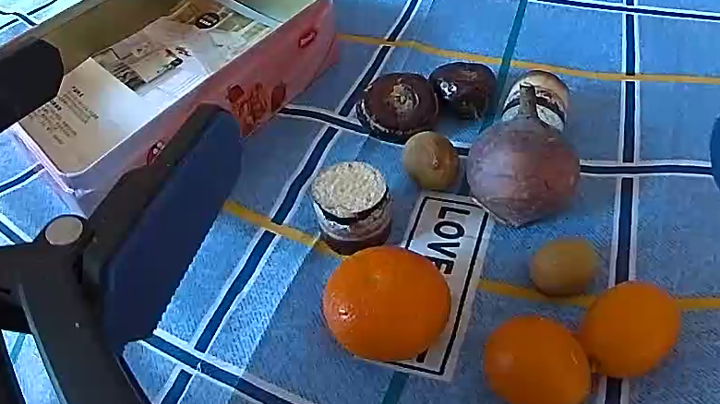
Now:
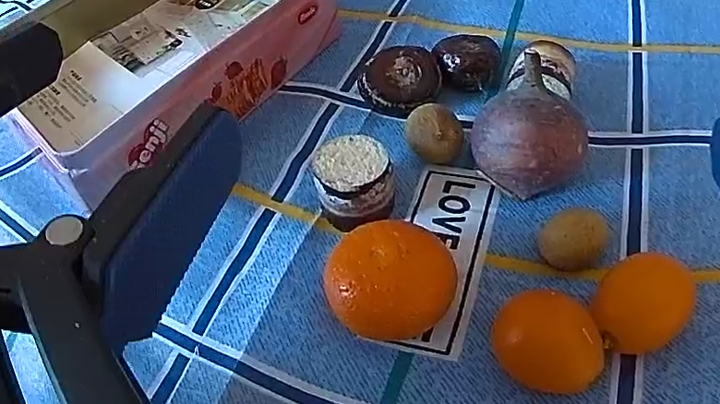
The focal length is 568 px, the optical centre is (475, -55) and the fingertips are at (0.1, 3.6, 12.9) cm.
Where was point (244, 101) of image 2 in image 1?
[244, 123]
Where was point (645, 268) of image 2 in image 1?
[632, 296]
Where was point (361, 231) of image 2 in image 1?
[359, 256]
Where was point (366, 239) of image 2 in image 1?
[363, 264]
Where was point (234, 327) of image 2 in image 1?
[236, 345]
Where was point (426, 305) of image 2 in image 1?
[420, 328]
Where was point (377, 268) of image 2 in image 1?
[374, 293]
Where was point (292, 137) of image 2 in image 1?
[291, 161]
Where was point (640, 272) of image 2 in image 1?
[628, 299]
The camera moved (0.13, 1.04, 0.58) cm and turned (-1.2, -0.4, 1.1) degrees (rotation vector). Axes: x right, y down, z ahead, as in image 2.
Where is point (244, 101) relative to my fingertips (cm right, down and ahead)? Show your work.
Same point in image 1: (244, 123)
Lens distortion: too large to triangulate
Depth by eye: about 27.3 cm
Right of the camera: about -12.1 cm
Down from the camera: about 8.2 cm
From the fingertips = (right, down, depth) - fingertips = (-12.1, 8.2, 27.3) - (0.1, 3.6, 12.9) = (-12.2, 4.6, 14.4) cm
Between the fingers? no
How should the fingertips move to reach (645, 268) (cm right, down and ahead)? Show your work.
Same point in image 1: (632, 296)
Lens distortion: too large to triangulate
Depth by eye: about 16.5 cm
Right of the camera: about 5.8 cm
Down from the camera: about 11.1 cm
From the fingertips = (right, down, depth) - fingertips = (5.8, 11.1, 16.5) - (0.1, 3.6, 12.9) = (5.7, 7.5, 3.6) cm
Between the fingers? no
